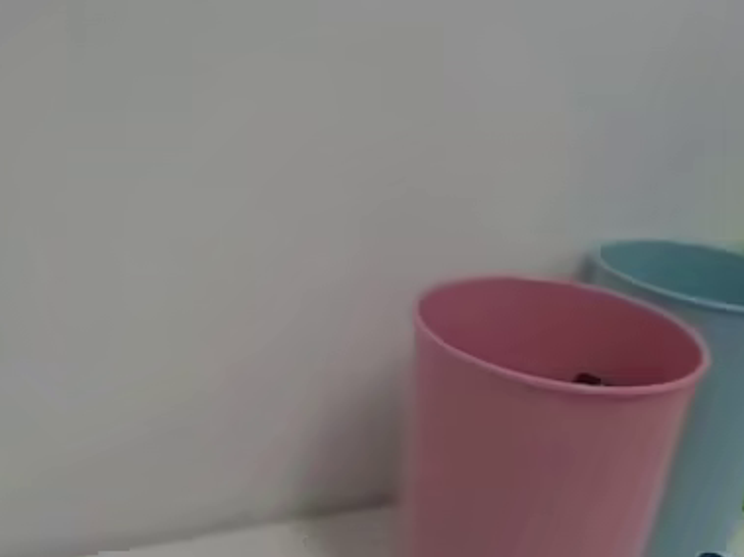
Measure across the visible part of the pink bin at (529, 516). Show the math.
Physical size ~ 14.0 cm
Edges: (406, 487), (656, 506)
Size in the image = sqrt((656 - 406)**2 + (506 - 487)**2) = 251 px
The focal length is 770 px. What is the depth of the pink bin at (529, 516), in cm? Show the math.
Distance from the camera = focal length * physical size / size in the image = 770 * 14.0 / 251 = 42.9 cm
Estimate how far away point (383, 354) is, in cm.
58.3
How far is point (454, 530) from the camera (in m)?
0.420
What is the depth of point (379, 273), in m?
0.555
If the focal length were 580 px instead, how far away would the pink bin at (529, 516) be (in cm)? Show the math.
Distance from the camera = focal length * physical size / size in the image = 580 * 14.0 / 251 = 32.4 cm
